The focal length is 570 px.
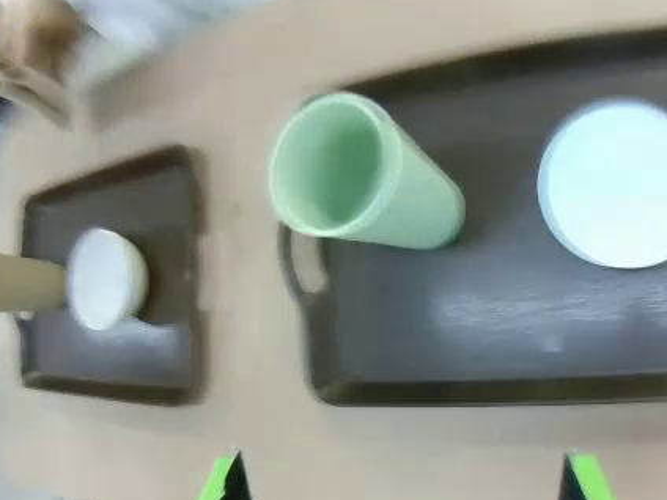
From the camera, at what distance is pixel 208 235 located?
0.612 metres

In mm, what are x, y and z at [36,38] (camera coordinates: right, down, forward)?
(-358, -258, 593)

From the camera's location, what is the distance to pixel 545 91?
440mm

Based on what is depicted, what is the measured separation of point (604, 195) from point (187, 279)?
16.99 inches

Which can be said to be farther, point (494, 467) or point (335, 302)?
point (335, 302)

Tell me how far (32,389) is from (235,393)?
0.381 metres

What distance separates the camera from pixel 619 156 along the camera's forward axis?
1.188ft

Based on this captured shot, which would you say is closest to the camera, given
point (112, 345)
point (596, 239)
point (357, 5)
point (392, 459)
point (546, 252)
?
point (596, 239)

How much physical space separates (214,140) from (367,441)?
1.179 feet

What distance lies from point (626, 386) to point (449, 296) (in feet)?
0.531

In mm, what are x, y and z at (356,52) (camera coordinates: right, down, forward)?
(19, -194, 541)

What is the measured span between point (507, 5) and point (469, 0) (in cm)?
3.7

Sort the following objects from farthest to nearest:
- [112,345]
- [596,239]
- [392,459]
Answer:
[112,345]
[392,459]
[596,239]

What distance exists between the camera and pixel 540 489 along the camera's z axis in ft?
1.345

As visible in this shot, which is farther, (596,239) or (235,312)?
(235,312)

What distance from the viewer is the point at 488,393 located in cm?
42.6

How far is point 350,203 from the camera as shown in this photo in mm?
427

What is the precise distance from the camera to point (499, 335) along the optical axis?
43.9cm

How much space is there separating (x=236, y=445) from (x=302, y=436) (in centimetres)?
8.6

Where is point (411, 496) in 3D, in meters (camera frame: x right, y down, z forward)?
(0.066, 0.215, 0.465)

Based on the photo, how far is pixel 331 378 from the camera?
50.5cm

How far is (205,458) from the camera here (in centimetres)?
58.7
